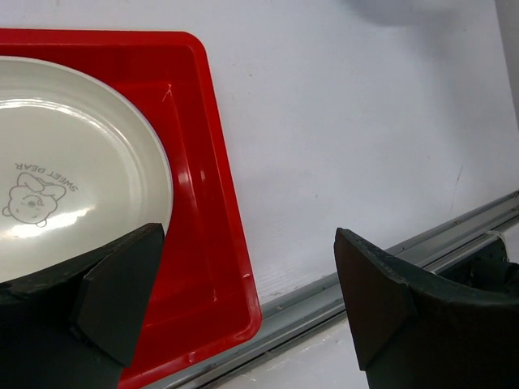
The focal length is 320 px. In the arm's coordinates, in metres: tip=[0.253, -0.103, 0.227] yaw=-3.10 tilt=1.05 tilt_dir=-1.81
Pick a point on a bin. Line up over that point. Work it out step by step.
Bin: pixel (212, 243)
Going straight down, the gripper lands at: (166, 230)
Gap right in the picture ≈ 0.047 m
Gap up in the picture ≈ -0.013 m
Picture right, in the arm's axes = (cos(yaw), sin(yaw)) = (cos(-3.10), sin(-3.10)) = (-0.999, -0.042)
Picture up, in the arm's axes = (-sin(yaw), cos(yaw)) = (0.042, -0.999)
Move = gap right × picture right + gap up × picture up = 0.047 × (-0.999, -0.042) + (-0.013) × (0.042, -0.999) = (-0.047, 0.011) m
New position = tip + move = (0.253, -0.103) + (-0.047, 0.011) = (0.206, -0.092) m
Length of the move = √((-0.047)² + 0.011²) = 0.048 m
Lined up before the move (within 0.02 m)? 0.048 ≥ 0.02, so no
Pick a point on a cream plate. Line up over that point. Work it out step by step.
Cream plate: pixel (73, 194)
Going straight down, the gripper lands at: (166, 230)
Gap right in the picture ≈ -0.085 m
Gap up in the picture ≈ 0.029 m
Picture right, in the arm's axes = (cos(yaw), sin(yaw)) = (cos(-3.10), sin(-3.10)) = (-0.999, -0.042)
Picture up, in the arm's axes = (-sin(yaw), cos(yaw)) = (0.042, -0.999)
Move = gap right × picture right + gap up × picture up = -0.085 × (-0.999, -0.042) + 0.029 × (0.042, -0.999) = (0.086, -0.025) m
New position = tip + move = (0.253, -0.103) + (0.086, -0.025) = (0.339, -0.128) m
Length of the move = √(0.086² + (-0.025)²) = 0.090 m
Lined up before the move (within 0.02 m)? 0.090 ≥ 0.02, so no
